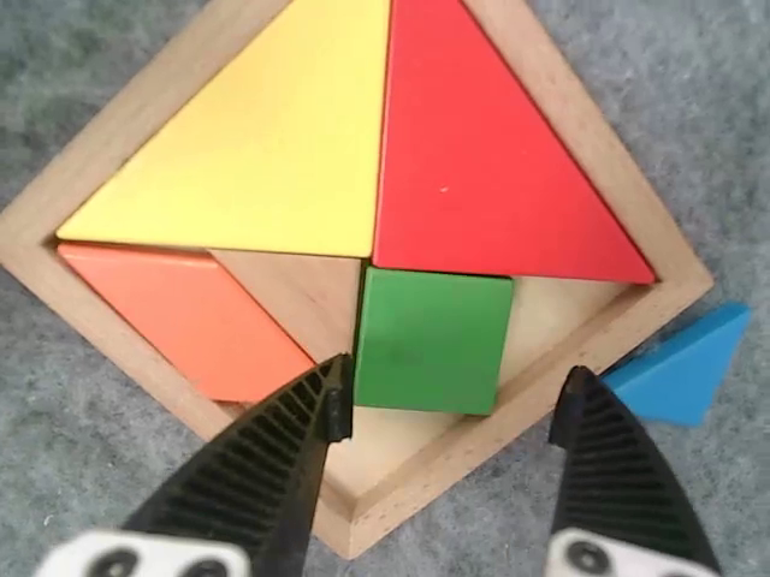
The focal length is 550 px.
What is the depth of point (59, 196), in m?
0.118
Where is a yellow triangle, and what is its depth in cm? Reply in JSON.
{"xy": [266, 144], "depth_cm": 11.7}
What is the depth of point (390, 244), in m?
0.125
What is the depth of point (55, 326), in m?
0.137
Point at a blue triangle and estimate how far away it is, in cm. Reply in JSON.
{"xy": [680, 367], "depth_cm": 13.9}
